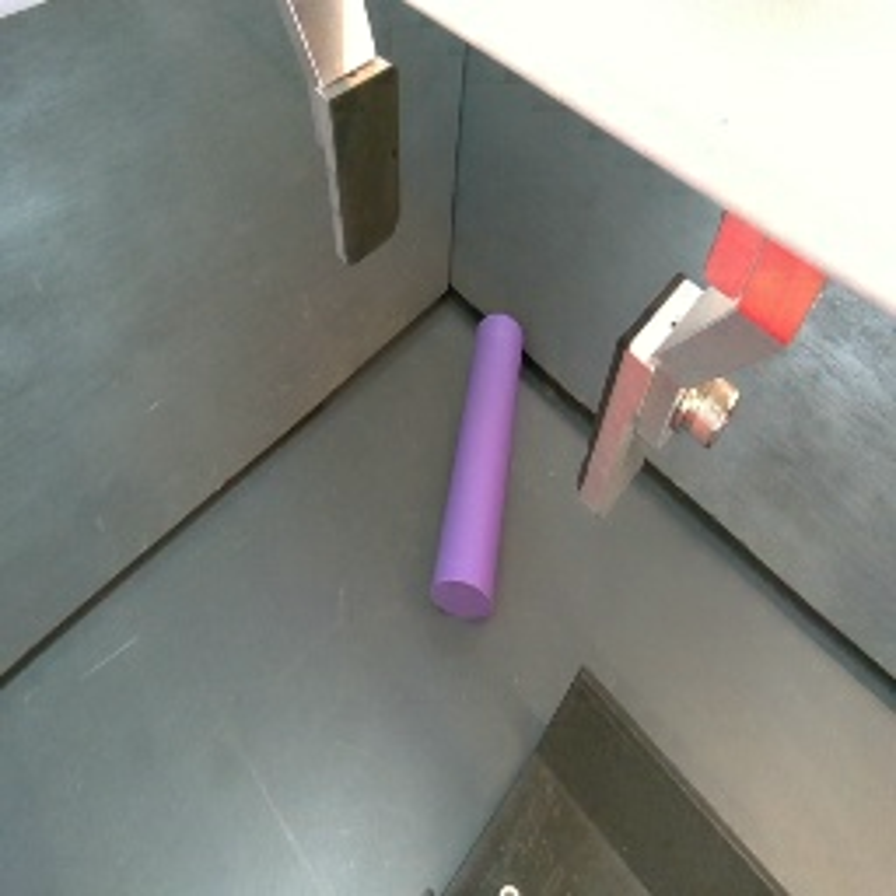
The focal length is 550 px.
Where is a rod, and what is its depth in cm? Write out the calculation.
Pixel: (481, 463)
Edge pixels: (456, 463), (508, 470)
Size in pixels = sqrt((508 - 456)**2 + (470 - 463)**2) = 52 px
Physical size ~ 3.0 cm
Distance from the camera = focal length * physical size / size in pixels = 550 * 3.0 / 52 = 31.7 cm
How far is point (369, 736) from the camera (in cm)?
27.1
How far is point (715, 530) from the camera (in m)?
0.33
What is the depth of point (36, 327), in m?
0.28
